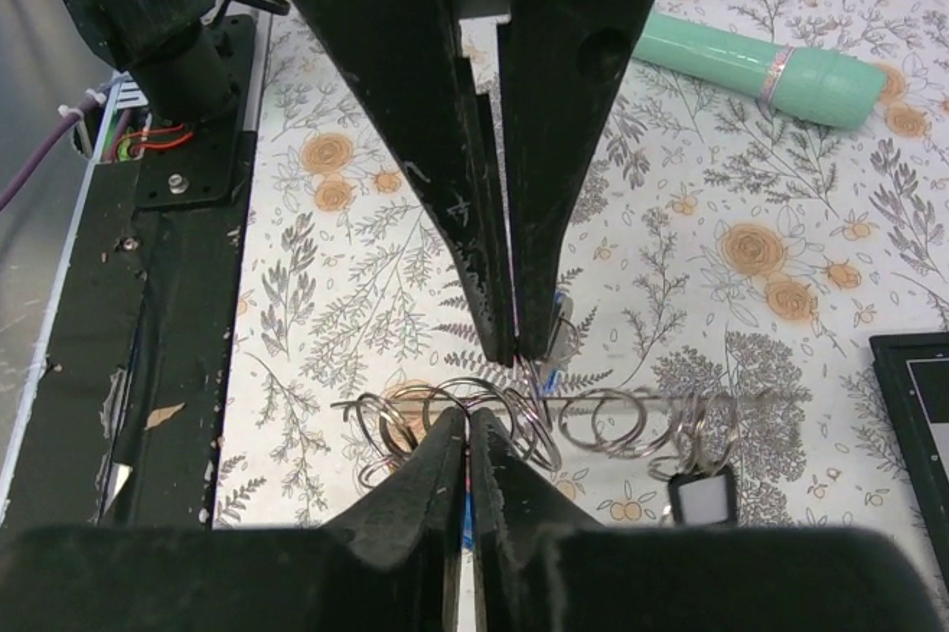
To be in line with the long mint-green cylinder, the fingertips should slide 9.3in to the right.
